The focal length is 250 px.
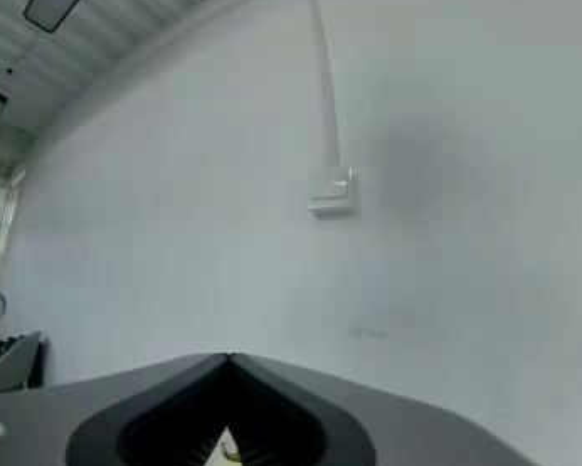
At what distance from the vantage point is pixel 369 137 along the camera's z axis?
1.784 ft

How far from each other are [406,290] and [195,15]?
1.45 meters

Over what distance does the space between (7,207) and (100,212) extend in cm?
243.4

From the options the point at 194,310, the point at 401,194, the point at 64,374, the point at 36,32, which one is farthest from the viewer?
the point at 36,32

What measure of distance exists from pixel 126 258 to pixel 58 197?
3.171ft

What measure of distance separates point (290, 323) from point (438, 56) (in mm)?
703

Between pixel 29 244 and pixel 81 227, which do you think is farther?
pixel 29 244

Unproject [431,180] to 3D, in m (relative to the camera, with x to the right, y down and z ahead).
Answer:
(0.278, -0.099, 0.483)

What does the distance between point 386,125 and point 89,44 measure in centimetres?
190.1

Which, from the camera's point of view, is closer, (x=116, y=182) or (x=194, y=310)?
(x=194, y=310)

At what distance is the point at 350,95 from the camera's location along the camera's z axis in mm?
580

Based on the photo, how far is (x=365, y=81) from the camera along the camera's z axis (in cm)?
57.2

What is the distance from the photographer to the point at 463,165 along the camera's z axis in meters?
0.46

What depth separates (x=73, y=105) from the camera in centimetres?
147.2

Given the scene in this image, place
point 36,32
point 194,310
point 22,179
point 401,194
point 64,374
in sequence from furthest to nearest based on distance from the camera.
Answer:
point 22,179 > point 36,32 > point 64,374 > point 194,310 > point 401,194

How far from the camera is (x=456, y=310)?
1.379 ft

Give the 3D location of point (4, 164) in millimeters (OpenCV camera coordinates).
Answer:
(-3666, -924, 1937)

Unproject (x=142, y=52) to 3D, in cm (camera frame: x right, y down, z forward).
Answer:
(-81.6, -106.7, 111.4)

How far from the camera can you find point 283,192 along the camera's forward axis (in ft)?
1.93

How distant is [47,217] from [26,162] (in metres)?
1.71

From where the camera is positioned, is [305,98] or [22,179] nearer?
[305,98]

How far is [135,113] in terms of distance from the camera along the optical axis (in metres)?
0.95

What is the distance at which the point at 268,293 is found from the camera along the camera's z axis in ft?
1.80
